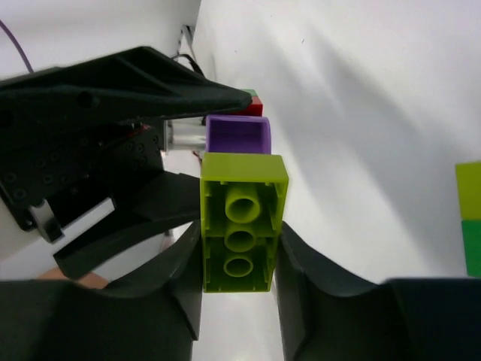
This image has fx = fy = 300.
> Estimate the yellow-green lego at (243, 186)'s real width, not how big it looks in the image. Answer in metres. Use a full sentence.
The yellow-green lego at (243, 186) is approximately 0.031 metres in width.
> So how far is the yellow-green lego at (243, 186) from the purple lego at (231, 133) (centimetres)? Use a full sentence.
The distance separating the yellow-green lego at (243, 186) and the purple lego at (231, 133) is roughly 5.1 centimetres.
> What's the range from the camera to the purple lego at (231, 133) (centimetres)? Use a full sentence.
From where the picture was taken, the purple lego at (231, 133) is about 15.2 centimetres away.
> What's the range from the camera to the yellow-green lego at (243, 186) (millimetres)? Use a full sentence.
Along the camera's viewing axis, the yellow-green lego at (243, 186) is 109 millimetres out.
